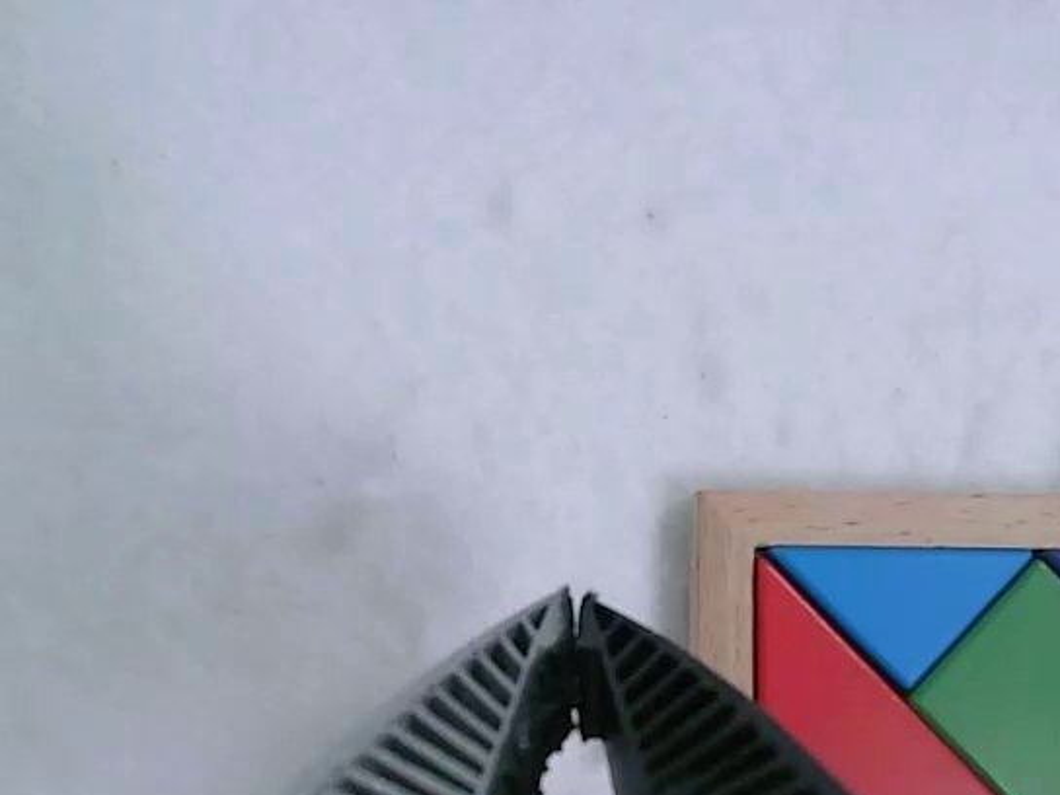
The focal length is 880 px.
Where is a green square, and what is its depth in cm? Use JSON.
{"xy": [1041, 698], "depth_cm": 14.9}
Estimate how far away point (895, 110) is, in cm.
17.2
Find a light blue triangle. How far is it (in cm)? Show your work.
Pixel: (903, 601)
Edges: (897, 684), (899, 548)
Size in the image = sqrt((899 - 897)^2 + (684 - 548)^2) = 136 px
Physical size ≈ 2.3 cm
Depth = focal length * physical size / size in the image = 880 * 2.3 / 136 = 14.9 cm
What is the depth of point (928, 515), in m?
0.15
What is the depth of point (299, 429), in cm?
15.6
